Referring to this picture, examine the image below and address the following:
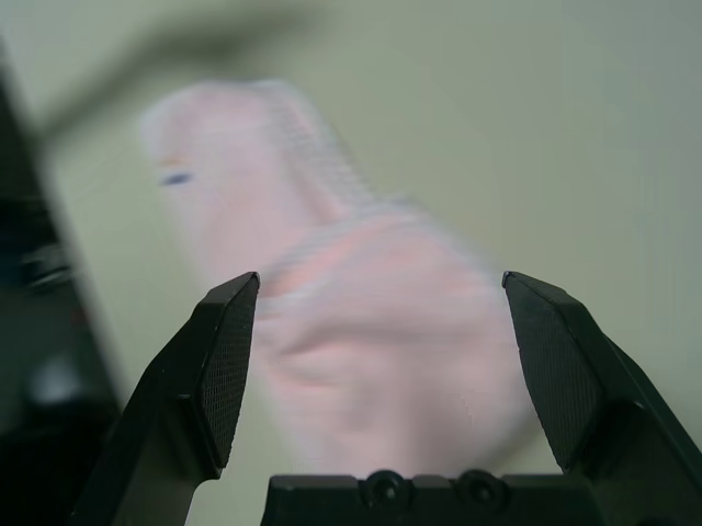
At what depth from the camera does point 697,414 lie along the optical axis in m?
0.19

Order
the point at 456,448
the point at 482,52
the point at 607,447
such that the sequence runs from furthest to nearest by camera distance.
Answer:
1. the point at 482,52
2. the point at 456,448
3. the point at 607,447

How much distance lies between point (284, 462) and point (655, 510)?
197 millimetres

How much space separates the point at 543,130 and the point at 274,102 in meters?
0.20

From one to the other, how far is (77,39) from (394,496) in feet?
1.85

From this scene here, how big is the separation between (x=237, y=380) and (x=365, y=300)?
0.15 m

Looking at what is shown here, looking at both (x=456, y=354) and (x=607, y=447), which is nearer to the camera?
(x=607, y=447)

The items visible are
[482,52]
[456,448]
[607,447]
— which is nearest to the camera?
[607,447]

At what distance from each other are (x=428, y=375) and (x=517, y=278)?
118 millimetres

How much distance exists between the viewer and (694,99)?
240mm

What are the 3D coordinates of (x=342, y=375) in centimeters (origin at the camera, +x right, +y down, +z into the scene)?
(-0.1, 6.3, 24.0)

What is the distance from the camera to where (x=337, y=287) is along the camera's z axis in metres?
0.25

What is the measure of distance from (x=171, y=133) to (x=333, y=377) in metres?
0.25

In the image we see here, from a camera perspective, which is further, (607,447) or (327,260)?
(327,260)

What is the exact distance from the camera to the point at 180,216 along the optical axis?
31.5cm

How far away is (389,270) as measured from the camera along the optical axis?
251 mm

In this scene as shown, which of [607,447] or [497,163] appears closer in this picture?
[607,447]

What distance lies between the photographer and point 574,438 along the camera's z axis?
86 mm

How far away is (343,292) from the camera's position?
25.2 cm

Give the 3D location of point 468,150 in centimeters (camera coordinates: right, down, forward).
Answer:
(7.8, -7.1, 27.1)

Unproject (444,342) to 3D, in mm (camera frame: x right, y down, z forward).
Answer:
(53, 42, 229)

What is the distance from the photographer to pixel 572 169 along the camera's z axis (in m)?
0.25

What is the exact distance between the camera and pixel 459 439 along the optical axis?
21.4 centimetres
